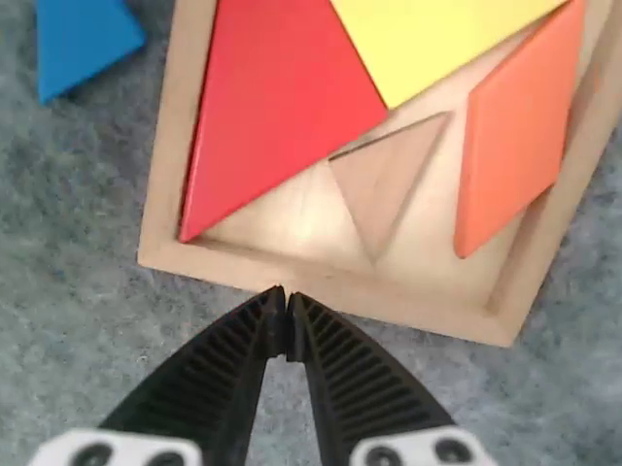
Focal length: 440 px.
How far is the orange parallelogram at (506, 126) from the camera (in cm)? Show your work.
Real size ≈ 2.9 cm
Opposite edges: (467, 121), (566, 134)
Apparent size = √((566 - 467)² + (134 - 121)²) = 100 px
Distance from the camera = focal length × real size / apparent size = 440 × 2.9 / 100 = 12.8 cm
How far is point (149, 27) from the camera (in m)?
0.12
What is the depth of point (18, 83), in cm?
12.6
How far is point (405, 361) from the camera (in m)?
0.15
